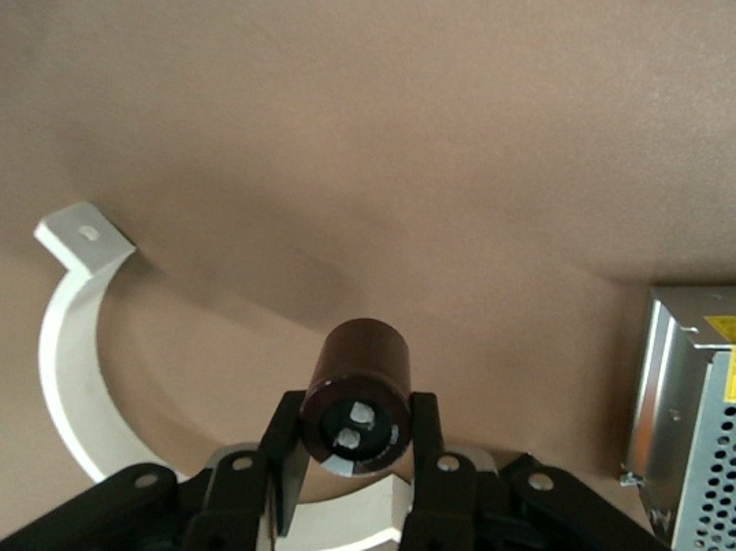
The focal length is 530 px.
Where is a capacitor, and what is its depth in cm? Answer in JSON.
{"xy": [356, 393], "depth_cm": 14.2}
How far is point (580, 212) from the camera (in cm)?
18.6
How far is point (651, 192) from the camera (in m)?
0.181
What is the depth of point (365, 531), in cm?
22.9
